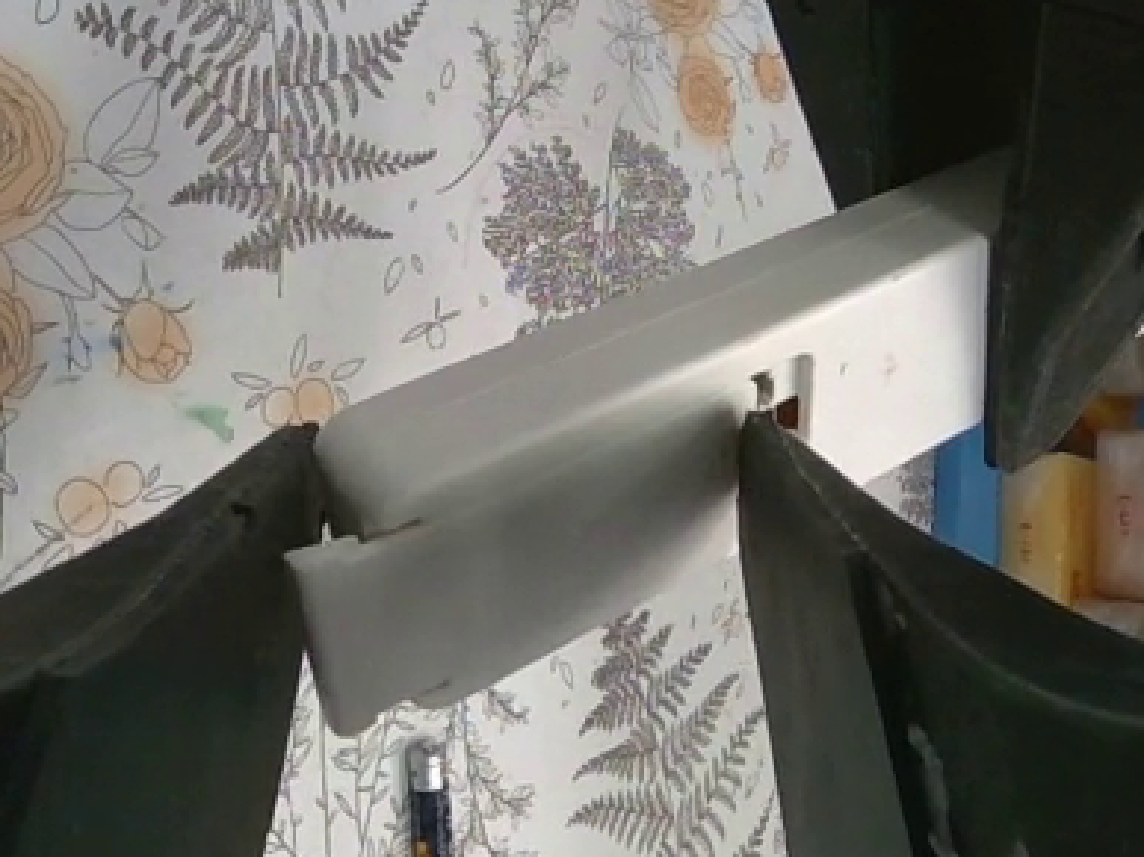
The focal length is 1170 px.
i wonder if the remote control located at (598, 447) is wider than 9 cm No.
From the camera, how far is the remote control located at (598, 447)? 0.133 m.
